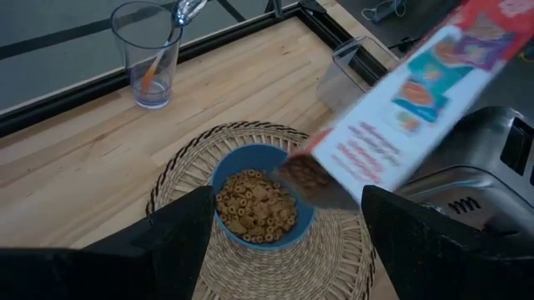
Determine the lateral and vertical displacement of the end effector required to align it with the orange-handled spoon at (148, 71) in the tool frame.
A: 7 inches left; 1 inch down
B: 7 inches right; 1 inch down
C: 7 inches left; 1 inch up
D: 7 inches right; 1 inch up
C
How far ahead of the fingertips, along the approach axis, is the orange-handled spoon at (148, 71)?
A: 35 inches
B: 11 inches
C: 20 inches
B
